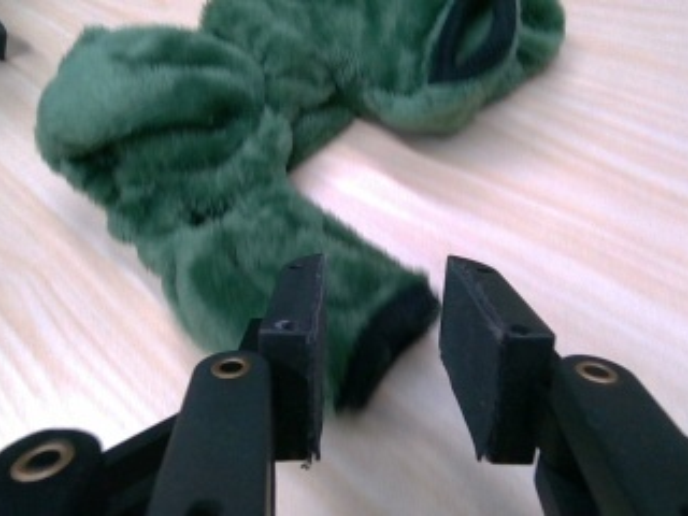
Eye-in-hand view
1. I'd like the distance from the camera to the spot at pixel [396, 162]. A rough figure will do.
195 mm.
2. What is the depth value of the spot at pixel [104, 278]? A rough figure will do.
176 mm.
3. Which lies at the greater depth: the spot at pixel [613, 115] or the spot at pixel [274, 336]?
The spot at pixel [613, 115].
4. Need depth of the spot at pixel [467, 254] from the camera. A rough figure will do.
167 mm.
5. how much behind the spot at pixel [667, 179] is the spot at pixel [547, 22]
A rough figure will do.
31 mm.
